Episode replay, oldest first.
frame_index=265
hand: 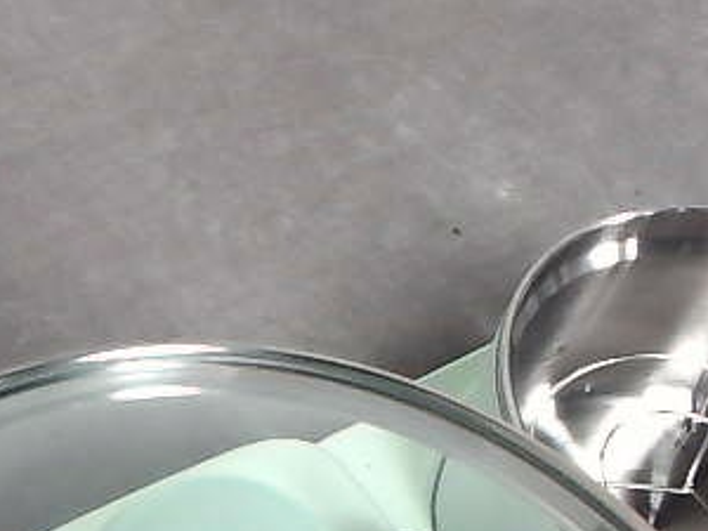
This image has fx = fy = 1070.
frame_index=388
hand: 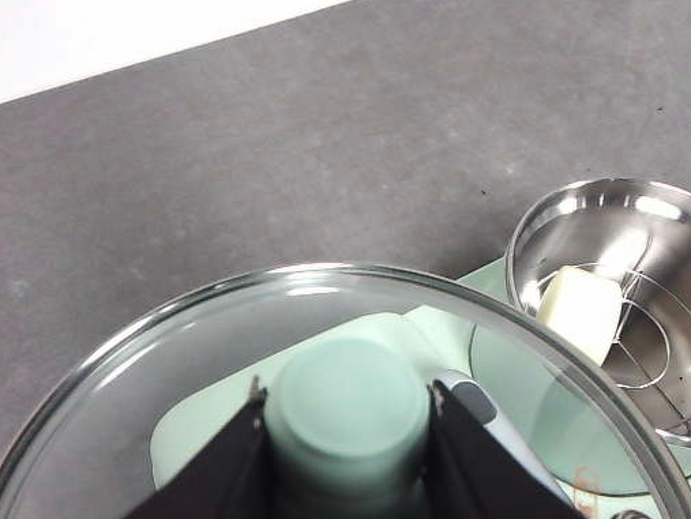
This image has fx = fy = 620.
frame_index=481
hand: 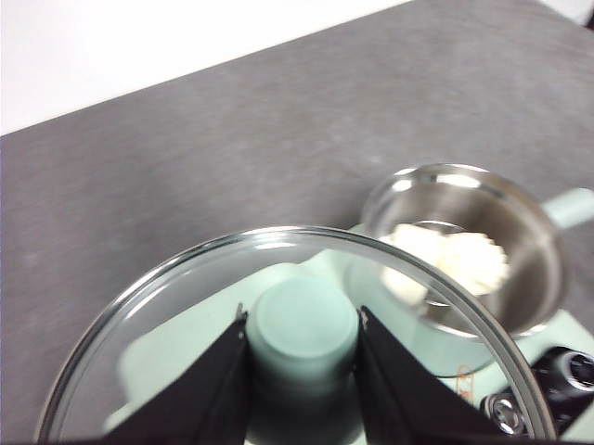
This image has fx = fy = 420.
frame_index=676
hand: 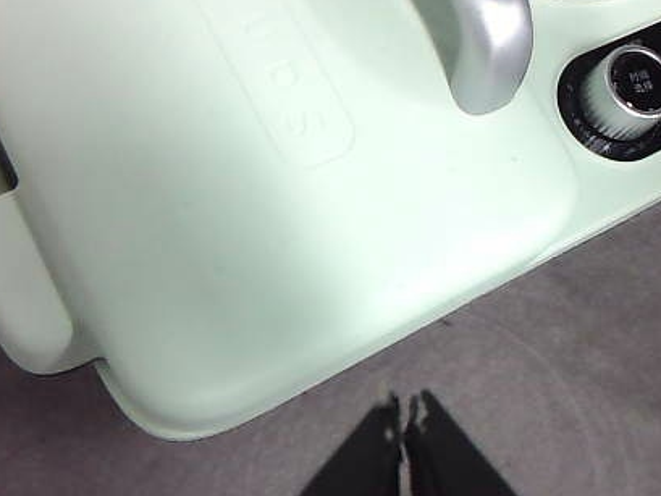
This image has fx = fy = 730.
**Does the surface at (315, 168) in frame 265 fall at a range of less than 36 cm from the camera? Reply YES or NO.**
NO

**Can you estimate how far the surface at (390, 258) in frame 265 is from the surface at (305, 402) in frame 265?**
33.8 cm or so.

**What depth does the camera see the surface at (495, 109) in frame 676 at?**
Looks like 24.5 cm.

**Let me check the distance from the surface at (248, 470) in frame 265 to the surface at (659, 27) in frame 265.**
About 54.9 cm apart.

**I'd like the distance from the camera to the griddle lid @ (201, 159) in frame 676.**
It's roughly 22.8 cm from the lens.

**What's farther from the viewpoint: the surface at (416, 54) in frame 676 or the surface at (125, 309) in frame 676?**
The surface at (416, 54) in frame 676, by depth.

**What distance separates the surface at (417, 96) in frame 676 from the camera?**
Maybe 24.4 cm.

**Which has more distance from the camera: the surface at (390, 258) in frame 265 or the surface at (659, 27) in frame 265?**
The surface at (659, 27) in frame 265 is deeper.

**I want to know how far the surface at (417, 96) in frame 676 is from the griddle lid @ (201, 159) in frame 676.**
Looks like 7.4 cm.

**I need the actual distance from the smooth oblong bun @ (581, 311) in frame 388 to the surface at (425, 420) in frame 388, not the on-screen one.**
25.2 cm or so.

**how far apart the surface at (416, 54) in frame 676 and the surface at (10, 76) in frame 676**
approx 12.5 cm

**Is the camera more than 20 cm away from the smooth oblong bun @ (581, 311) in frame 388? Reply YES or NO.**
YES

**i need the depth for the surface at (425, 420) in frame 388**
It's 10.2 cm away.

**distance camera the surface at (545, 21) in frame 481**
About 77.7 cm from the camera.

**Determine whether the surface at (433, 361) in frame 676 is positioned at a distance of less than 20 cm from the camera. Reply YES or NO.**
NO

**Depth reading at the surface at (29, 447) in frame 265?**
Roughly 17.4 cm from the viewpoint.

